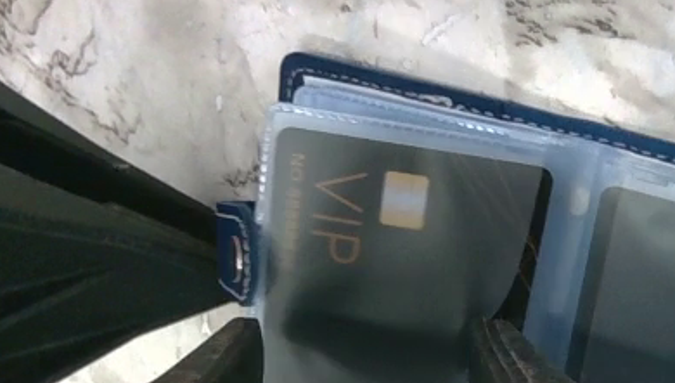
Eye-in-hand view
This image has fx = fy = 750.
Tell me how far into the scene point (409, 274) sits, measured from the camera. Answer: roughly 0.153 m
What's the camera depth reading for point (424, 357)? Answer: roughly 0.156 m
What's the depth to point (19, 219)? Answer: roughly 0.149 m
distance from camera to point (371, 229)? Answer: roughly 0.153 m
